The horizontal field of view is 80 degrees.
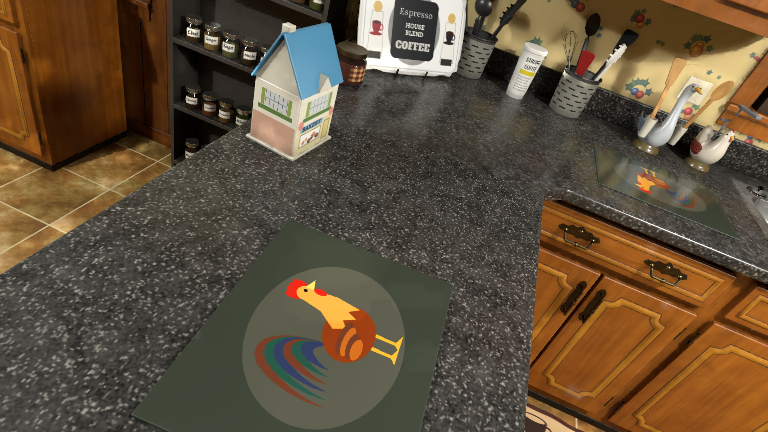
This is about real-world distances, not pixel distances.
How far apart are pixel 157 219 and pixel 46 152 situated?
1.704m

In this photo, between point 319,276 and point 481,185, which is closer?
point 319,276

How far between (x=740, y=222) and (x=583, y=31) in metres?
0.851

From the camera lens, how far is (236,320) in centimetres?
66.1

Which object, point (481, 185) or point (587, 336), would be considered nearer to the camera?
point (481, 185)

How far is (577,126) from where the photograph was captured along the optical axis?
5.579 feet

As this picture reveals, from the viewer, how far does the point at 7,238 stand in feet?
5.745

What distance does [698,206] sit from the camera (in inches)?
55.63

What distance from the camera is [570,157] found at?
4.783 feet

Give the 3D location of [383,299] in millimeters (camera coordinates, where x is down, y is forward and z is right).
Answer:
(140, 768, -1)

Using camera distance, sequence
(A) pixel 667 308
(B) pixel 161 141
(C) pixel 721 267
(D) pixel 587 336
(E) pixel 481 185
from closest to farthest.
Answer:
(E) pixel 481 185 < (C) pixel 721 267 < (A) pixel 667 308 < (D) pixel 587 336 < (B) pixel 161 141

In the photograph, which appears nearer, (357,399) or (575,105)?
(357,399)

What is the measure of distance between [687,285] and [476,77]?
102.2 centimetres

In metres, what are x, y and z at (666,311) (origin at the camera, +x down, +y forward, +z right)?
(0.294, 1.416, 0.871)

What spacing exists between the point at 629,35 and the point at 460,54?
23.64 inches

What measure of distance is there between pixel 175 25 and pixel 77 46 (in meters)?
0.462

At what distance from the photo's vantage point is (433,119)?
1.405 metres

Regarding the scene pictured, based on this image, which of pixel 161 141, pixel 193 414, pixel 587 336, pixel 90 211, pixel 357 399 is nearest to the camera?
pixel 193 414

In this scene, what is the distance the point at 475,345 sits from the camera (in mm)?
750

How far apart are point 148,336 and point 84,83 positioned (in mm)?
1922

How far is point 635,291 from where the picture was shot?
4.640 ft

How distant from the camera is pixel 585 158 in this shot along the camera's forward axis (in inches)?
58.42

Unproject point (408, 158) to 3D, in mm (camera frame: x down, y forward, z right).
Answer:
(-147, 1175, 63)
